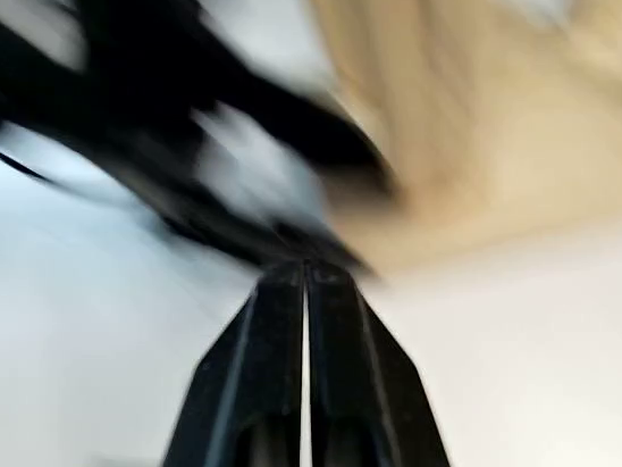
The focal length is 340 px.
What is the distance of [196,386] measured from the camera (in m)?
0.06

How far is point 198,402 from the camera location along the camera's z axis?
55 mm

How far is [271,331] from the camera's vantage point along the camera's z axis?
0.06 metres

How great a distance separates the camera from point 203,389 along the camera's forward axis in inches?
2.23
